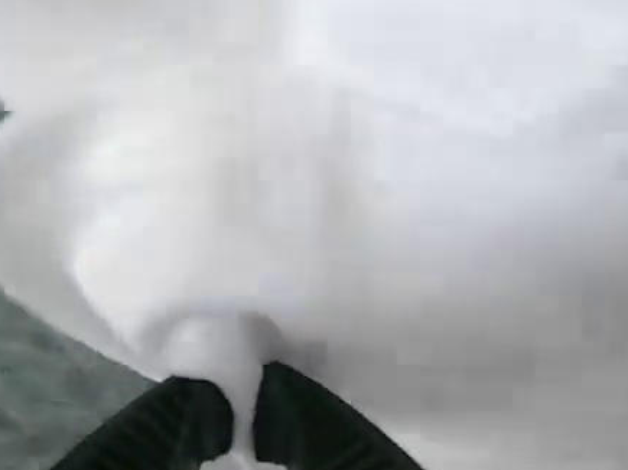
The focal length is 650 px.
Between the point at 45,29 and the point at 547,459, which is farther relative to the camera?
the point at 547,459

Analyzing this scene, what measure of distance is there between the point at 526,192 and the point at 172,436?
0.07 m

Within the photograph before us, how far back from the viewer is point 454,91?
0.11 meters

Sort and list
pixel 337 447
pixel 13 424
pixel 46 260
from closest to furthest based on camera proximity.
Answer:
pixel 337 447 → pixel 46 260 → pixel 13 424

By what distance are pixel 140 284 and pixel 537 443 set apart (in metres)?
0.10

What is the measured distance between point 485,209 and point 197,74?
5.7 cm

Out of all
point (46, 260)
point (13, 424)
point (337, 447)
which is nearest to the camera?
point (337, 447)

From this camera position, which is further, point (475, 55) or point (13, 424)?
point (13, 424)

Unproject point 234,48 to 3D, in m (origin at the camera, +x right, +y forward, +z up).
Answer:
(-0.013, 0.111, 0.031)

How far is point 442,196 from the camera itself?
0.396ft

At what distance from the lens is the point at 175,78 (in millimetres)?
114

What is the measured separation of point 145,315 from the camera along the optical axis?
0.430 feet

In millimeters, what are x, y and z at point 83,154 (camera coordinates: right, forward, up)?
(-42, 119, 15)

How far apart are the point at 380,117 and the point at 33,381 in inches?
4.03

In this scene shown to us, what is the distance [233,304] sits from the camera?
5.07 inches

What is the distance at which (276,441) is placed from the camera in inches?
4.48

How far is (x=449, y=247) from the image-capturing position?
4.96 inches

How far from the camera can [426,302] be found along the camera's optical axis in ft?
0.43

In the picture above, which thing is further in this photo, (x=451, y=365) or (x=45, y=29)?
(x=451, y=365)

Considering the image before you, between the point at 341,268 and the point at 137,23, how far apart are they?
5.8cm

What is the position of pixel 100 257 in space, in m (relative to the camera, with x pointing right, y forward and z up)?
(-0.042, 0.126, -0.004)

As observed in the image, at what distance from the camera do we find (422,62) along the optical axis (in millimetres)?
109
